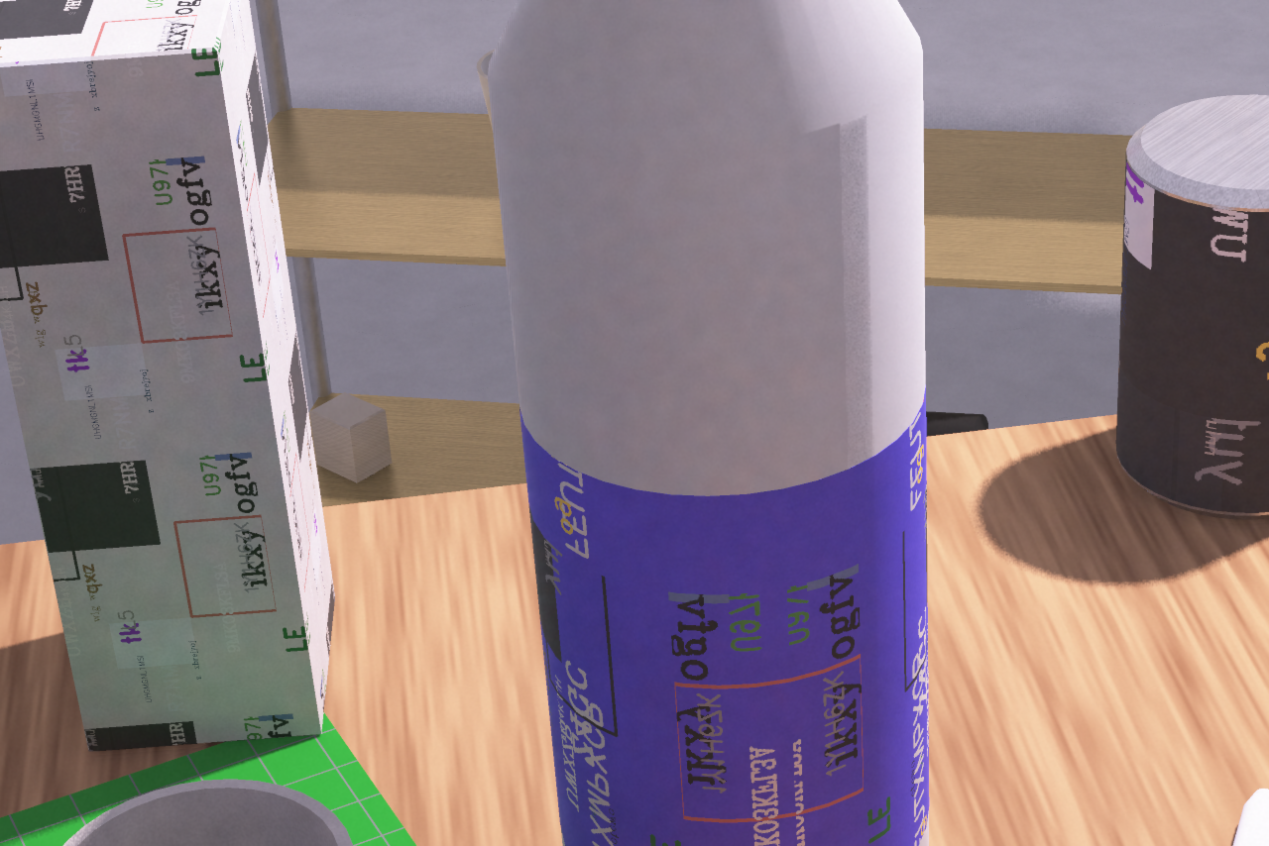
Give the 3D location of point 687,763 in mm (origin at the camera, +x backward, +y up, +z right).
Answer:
(-575, -74, 11)

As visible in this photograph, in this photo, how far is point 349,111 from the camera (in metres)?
1.97

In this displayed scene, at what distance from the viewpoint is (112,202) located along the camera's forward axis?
650 mm

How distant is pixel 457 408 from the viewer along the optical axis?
2071 millimetres

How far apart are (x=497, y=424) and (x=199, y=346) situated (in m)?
1.38

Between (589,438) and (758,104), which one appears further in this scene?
(589,438)

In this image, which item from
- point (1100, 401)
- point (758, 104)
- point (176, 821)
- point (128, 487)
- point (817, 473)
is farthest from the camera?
point (1100, 401)

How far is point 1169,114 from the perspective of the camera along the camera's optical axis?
2.597ft

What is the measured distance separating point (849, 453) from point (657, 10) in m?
0.10

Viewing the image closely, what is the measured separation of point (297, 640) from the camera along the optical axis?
28.25 inches

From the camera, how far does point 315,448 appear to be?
6.562 feet

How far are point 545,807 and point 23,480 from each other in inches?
74.50

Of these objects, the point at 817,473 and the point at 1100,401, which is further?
the point at 1100,401

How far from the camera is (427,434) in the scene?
2040 mm

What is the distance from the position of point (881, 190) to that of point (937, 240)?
1217 millimetres

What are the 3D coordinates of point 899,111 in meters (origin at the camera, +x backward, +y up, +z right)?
(-0.519, 0.061, 0.052)

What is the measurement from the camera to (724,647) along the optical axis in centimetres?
55.8

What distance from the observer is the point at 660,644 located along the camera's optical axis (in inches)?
22.08

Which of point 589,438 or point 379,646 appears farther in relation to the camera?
point 379,646

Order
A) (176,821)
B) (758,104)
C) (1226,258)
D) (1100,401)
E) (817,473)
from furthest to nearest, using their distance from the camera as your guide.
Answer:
(1100,401) > (1226,258) > (176,821) > (817,473) > (758,104)

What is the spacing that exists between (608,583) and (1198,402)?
0.28m

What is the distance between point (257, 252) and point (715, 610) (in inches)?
7.32

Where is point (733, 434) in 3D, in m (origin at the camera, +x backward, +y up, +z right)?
(-0.531, -0.002, 0.020)
